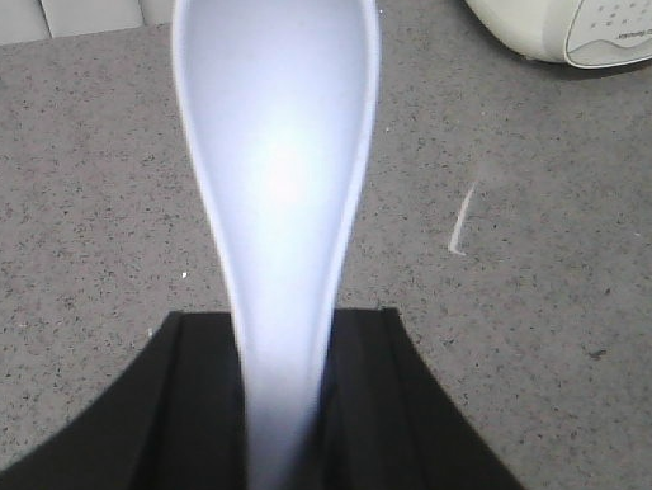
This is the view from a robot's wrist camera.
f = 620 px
From the lens, the surface at (570, 462) is about 41 centimetres away.
From the lens, the surface at (623, 319) is about 47 centimetres away.
From the lens, the surface at (373, 65) is about 10 centimetres away.
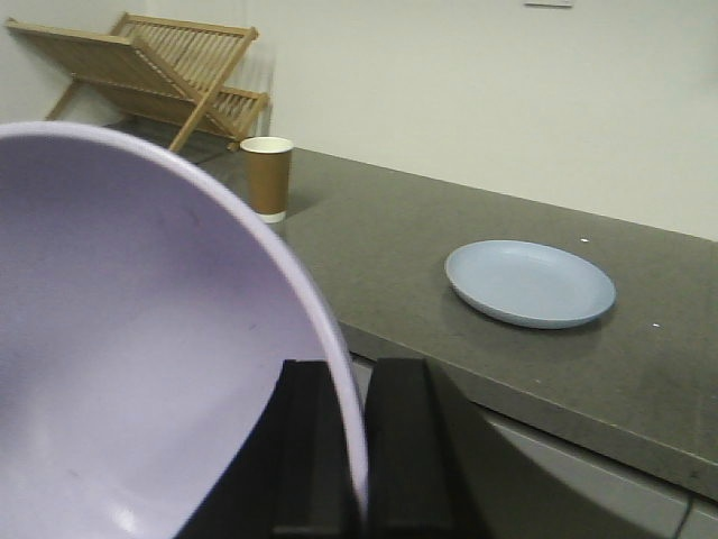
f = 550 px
From the lens, the surface at (284, 512) is about 7 centimetres away.
From the lens, the surface at (228, 378) is about 16 centimetres away.
From the lens, the surface at (398, 419) is about 10 centimetres away.
